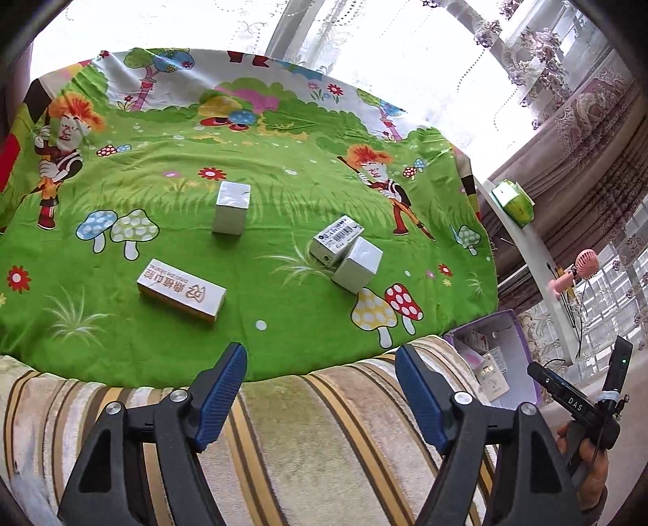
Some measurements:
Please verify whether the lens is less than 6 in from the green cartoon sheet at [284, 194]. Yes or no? No
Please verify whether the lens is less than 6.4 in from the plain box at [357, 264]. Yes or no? No
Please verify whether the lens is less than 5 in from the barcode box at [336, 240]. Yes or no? No
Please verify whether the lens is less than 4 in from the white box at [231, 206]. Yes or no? No
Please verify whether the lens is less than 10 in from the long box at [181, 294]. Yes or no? Yes
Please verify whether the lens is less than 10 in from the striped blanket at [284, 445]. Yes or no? Yes
